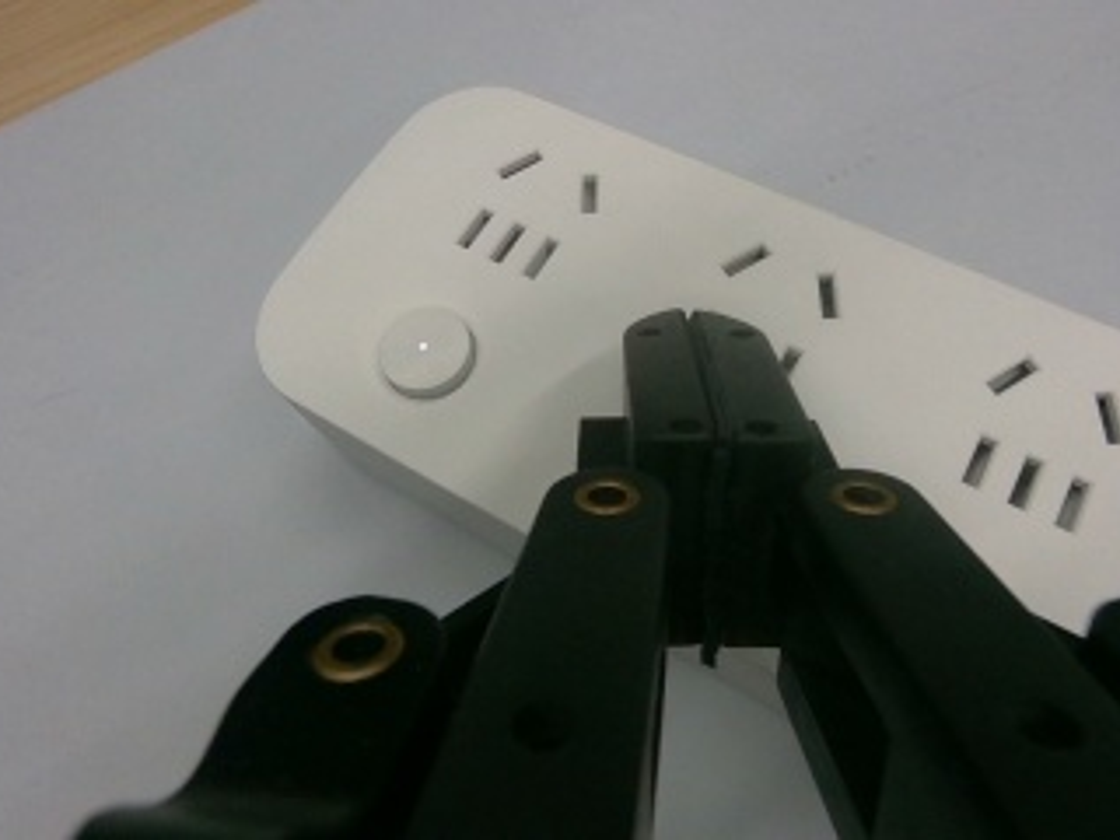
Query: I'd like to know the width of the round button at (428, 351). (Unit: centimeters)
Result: 1.5 centimeters
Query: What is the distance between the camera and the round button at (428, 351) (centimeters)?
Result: 11.9 centimeters
